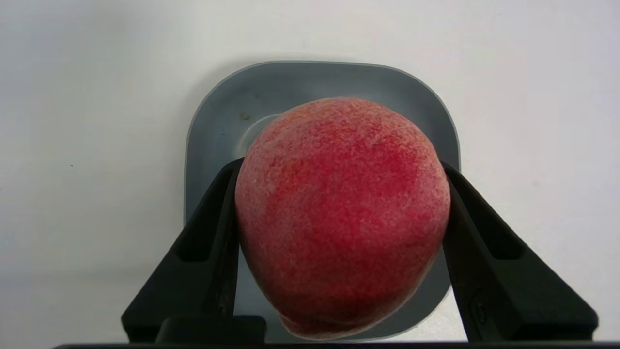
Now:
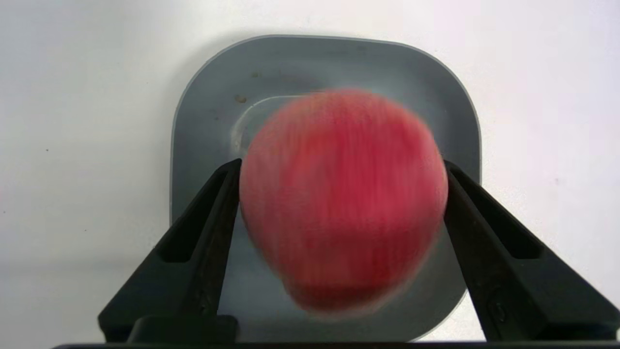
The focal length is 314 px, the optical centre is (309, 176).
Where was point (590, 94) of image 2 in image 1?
[560, 106]
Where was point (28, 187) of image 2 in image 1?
[55, 200]
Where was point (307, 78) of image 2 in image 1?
[304, 98]
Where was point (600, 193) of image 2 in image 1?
[576, 196]
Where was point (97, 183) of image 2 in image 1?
[116, 195]
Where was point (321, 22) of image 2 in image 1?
[316, 48]
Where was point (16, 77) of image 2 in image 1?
[48, 103]
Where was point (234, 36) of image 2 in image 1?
[238, 63]
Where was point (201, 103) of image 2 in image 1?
[210, 122]
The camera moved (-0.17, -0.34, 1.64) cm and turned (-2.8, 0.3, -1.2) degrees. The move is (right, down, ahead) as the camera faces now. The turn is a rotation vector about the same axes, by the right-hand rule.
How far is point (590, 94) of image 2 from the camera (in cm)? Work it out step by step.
Match in image 1: (560, 106)
Lens distortion: small
Without the rotation = (560, 106) rotated by (2.8, -0.3, 1.2) degrees = (562, 95)
Disparity in x = 562 - 590 = -28 px
Pixels from centre = 562 - 309 = 253 px
Depth = (focal length · move right - pixels from centre · move ahead) / disparity = (314 · (-0.17) - 253 · 1.64) / (-28) = (-53.38 - 414.92) / (-28) = -468.3 / (-28) = 16.7 cm
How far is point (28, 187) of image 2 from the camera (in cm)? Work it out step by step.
Match in image 1: (55, 200)
Lens distortion: small
Without the rotation = (55, 200) rotated by (2.8, -0.3, 1.2) degrees = (53, 179)
Disparity in x = 53 - 28 = 25 px
Pixels from centre = 53 - 309 = -256 px
Depth = (focal length · move right - pixels from centre · move ahead) / disparity = (314 · (-0.17) - (-256) · 1.64) / 25 = (-53.38 - (-419.84)) / 25 = 366.46 / 25 = 14.7 cm
